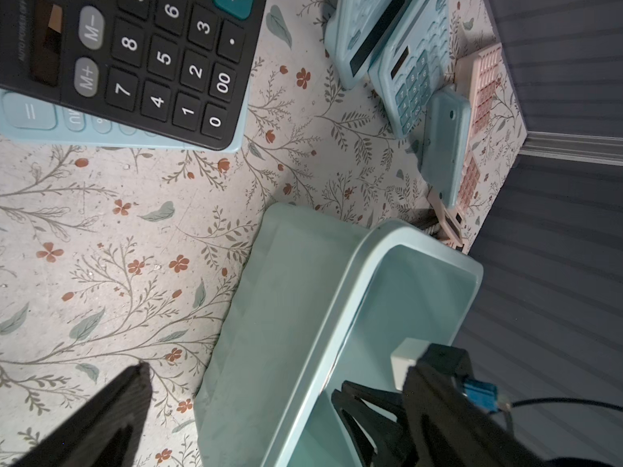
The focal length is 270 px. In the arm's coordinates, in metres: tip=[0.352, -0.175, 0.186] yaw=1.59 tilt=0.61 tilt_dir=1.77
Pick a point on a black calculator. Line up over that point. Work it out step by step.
Black calculator: pixel (97, 56)
Where the gripper would land: (157, 225)
Error right in the image ≈ -0.024 m
Error up in the image ≈ 0.106 m
Image right, in the arm's axes = (cos(yaw), sin(yaw)) = (cos(1.59), sin(1.59)) = (-0.019, 1.000)
Image up, in the arm's axes = (-sin(yaw), cos(yaw)) = (-1.000, -0.019)
Move = error right × image right + error up × image up = -0.024 × (-0.019, 1.000) + 0.106 × (-1.000, -0.019) = (-0.106, -0.026) m
Goal = tip + move = (0.352, -0.175) + (-0.106, -0.026) = (0.246, -0.201) m
Distance to move = √((-0.106)² + (-0.026)²) = 0.109 m
Lined up to begin with (within 0.02 m)? 0.109 ≥ 0.02, so no
